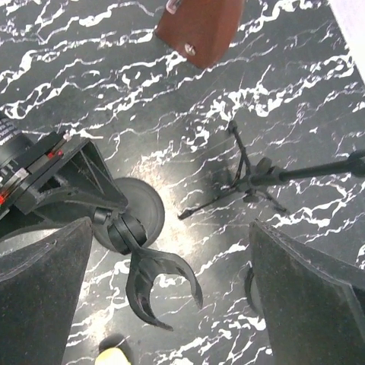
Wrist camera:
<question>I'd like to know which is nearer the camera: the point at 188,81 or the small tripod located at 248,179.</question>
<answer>small tripod located at 248,179</answer>
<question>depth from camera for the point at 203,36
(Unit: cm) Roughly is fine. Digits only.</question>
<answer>43</answer>
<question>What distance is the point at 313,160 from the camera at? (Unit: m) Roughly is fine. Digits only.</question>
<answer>0.52</answer>
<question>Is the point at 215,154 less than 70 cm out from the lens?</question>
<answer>Yes.</answer>
